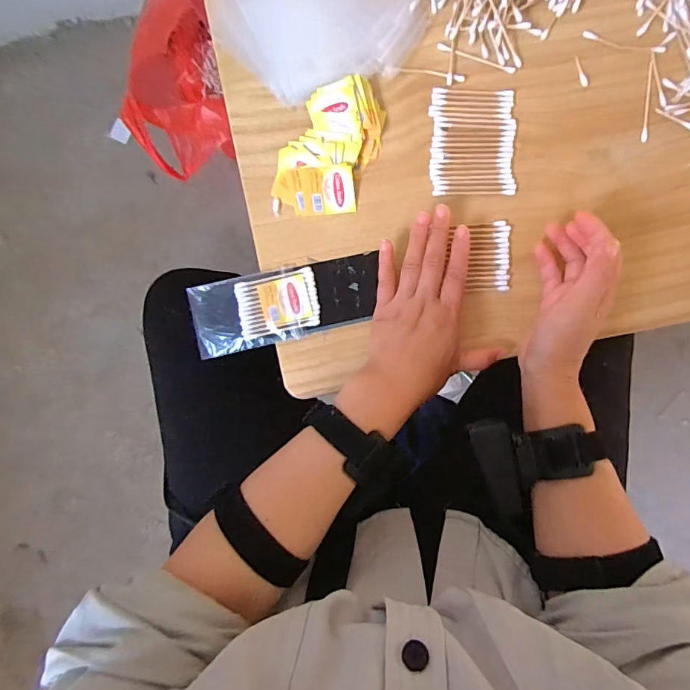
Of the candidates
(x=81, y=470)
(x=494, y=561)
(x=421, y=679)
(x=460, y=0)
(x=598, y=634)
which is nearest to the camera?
(x=421, y=679)

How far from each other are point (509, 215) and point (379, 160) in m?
0.126

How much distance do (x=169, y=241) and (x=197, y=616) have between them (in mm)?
882

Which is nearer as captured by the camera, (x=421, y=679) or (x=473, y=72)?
(x=421, y=679)

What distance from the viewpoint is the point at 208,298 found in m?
0.416

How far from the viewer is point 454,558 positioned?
33.2cm

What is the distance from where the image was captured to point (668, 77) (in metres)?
0.340

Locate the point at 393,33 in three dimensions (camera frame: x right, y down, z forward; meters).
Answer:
(0.046, -0.270, 0.367)

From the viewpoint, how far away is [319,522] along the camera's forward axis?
0.998 ft

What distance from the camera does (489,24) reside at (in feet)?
1.167

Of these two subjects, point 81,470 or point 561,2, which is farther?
point 81,470

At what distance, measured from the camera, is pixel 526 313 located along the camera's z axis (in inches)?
14.74

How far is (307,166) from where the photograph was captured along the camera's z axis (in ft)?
1.267

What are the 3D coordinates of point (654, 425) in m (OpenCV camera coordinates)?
(0.680, 0.174, 0.866)

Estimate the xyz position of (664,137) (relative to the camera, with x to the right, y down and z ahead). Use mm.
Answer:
(283, -184, 344)

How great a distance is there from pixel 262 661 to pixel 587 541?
0.218 m

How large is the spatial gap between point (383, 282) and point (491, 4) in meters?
0.252

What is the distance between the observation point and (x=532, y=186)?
36.5 centimetres

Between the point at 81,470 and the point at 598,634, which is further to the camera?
the point at 81,470

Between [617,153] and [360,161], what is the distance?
8.98 inches

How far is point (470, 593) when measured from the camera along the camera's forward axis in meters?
0.249

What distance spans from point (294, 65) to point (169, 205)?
0.676 m

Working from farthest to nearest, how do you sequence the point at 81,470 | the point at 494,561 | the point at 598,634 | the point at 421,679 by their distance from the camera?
the point at 81,470 > the point at 494,561 > the point at 598,634 > the point at 421,679
